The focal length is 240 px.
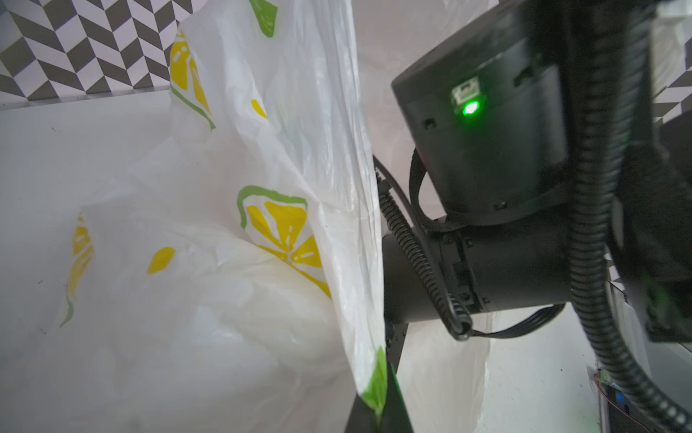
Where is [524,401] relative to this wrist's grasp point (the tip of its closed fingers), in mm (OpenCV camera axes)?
(175, 124, 177)

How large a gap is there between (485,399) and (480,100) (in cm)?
28.8

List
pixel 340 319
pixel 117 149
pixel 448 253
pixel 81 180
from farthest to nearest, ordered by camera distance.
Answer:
pixel 117 149
pixel 81 180
pixel 448 253
pixel 340 319

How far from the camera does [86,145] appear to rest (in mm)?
251

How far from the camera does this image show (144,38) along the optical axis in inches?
12.18

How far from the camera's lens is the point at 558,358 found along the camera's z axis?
1.064 feet

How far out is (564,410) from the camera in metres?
0.283

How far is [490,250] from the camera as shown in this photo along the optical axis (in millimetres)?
105

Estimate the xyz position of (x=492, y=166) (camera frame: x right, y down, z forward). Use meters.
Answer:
(0.041, -0.021, 0.081)

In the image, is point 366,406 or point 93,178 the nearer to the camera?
point 366,406

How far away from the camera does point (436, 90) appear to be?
74 mm

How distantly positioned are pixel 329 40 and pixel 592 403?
0.451 metres

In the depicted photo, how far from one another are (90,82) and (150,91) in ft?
0.181

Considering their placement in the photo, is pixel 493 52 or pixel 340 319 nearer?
pixel 493 52

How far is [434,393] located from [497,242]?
0.197 m

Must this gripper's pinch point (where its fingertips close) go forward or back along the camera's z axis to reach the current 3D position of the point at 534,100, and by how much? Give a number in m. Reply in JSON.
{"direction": "back", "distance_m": 0.026}

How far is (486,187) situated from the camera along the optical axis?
87 mm

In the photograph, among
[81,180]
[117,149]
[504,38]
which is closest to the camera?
[504,38]

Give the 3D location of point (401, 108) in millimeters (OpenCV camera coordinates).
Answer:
(12, -42, 87)

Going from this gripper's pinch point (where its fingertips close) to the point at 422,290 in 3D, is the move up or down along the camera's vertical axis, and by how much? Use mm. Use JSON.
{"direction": "up", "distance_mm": 23}

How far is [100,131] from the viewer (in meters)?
0.267

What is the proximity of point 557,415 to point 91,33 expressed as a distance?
0.665 m

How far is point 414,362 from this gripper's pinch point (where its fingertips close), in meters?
0.175

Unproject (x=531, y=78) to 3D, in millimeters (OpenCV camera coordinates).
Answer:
(44, -40, 66)

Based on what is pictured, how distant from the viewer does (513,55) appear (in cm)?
6.4

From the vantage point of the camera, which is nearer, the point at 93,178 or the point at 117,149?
the point at 93,178
